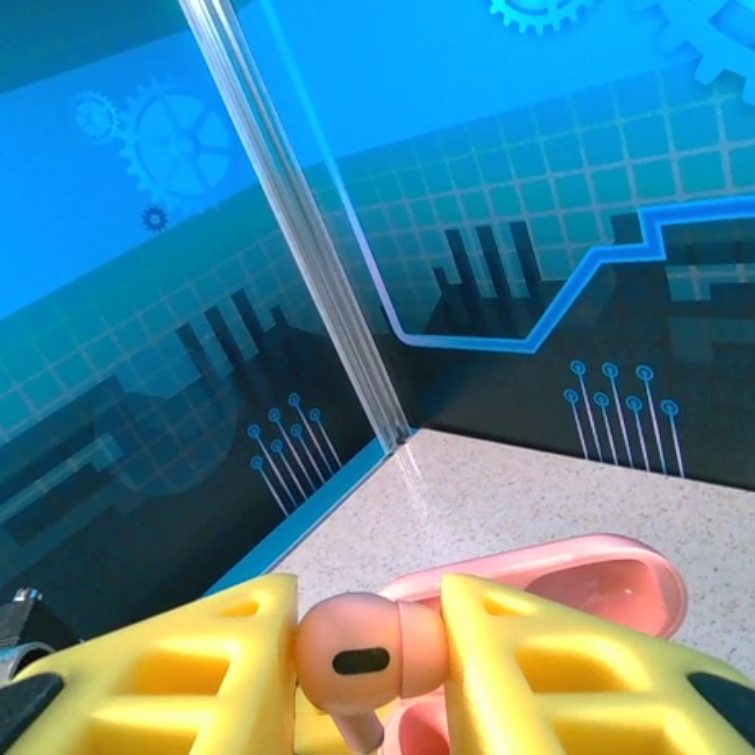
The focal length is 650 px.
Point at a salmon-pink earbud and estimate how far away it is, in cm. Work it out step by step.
Location: (370, 649)
Edge pixels: (316, 706), (418, 604)
Size in pixels = sqrt((418 - 316)^2 + (706 - 604)^2) = 144 px
Actual size: about 1.8 cm
Depth = focal length * actual size / size in pixels = 650 * 1.8 / 144 = 8.1 cm
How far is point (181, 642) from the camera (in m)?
0.071
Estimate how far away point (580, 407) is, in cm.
72.2
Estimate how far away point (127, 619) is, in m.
0.757
